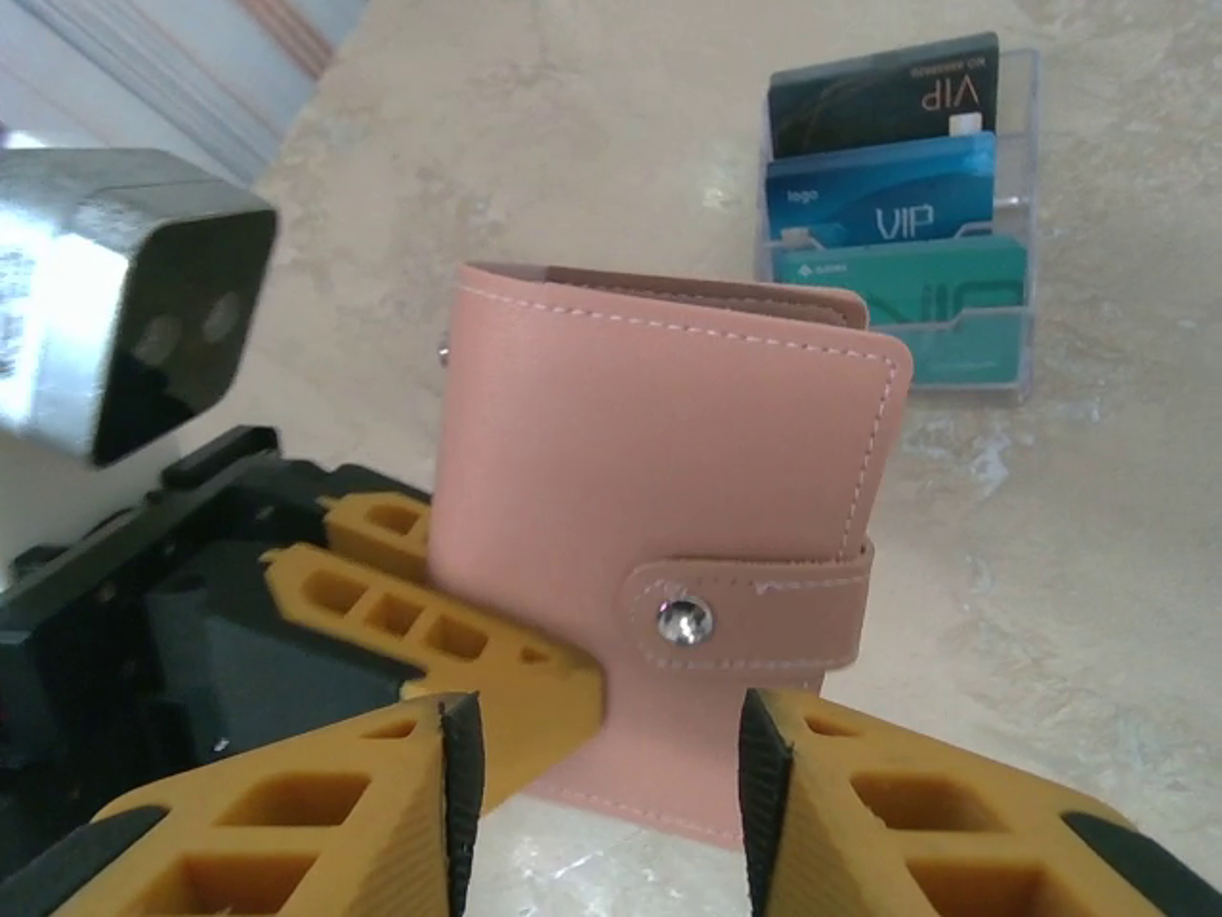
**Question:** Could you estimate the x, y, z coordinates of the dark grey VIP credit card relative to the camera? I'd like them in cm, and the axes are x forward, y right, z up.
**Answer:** (28.7, 12.2, 14.0)

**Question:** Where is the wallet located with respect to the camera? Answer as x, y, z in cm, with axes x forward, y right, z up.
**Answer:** (12.3, 0.9, 0.0)

